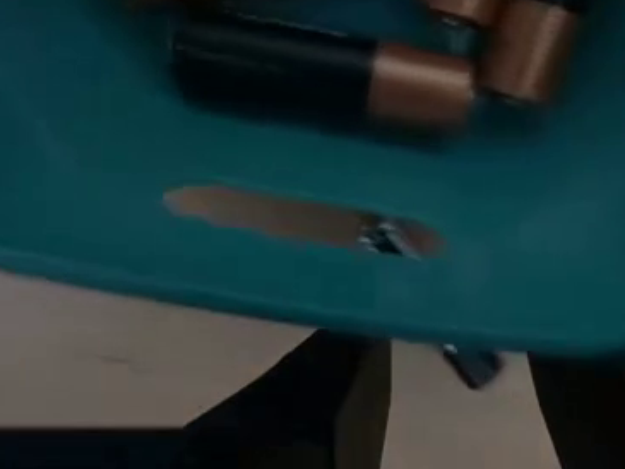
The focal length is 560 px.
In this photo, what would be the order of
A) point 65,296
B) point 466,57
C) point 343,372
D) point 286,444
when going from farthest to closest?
point 65,296, point 466,57, point 343,372, point 286,444

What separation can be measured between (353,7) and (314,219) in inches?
1.59

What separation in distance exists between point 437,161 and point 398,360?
0.05 meters

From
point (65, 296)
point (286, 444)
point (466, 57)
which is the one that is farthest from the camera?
point (65, 296)

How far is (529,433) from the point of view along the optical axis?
5.11 inches

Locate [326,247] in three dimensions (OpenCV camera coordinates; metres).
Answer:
(0.003, 0.002, 0.108)

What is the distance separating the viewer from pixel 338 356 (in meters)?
0.07

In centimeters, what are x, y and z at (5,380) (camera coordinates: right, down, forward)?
(-6.7, 3.2, 13.7)

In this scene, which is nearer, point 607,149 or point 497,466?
point 607,149

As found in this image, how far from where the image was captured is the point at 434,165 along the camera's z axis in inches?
3.91

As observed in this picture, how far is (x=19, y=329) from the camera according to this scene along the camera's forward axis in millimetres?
132

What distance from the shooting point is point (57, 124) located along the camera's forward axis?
9.1 cm

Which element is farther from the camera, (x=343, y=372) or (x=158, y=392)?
(x=158, y=392)

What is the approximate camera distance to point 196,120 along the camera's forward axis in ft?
0.33

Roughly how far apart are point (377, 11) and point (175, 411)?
9.9 cm

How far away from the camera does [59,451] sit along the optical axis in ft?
0.13

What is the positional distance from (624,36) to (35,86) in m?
0.09

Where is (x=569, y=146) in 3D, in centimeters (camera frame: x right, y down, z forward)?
(4.1, -1.4, 8.4)

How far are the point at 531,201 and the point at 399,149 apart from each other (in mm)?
26

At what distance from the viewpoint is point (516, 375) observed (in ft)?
0.41

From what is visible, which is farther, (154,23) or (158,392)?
(158,392)

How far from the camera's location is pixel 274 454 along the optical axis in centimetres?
4.2

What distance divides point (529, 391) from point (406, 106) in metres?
0.08
